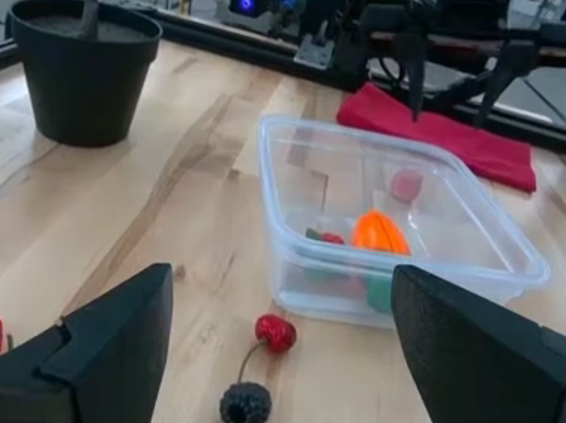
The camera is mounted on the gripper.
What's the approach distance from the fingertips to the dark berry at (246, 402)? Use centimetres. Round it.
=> Roughly 8 cm.
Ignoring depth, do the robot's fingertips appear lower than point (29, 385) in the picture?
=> No.
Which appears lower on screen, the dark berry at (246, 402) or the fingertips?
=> The dark berry at (246, 402).
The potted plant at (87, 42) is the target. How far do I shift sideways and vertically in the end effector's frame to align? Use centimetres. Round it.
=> 12 cm to the left / 4 cm up.
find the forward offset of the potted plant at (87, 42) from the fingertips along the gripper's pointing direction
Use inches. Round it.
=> Roughly 11 in.
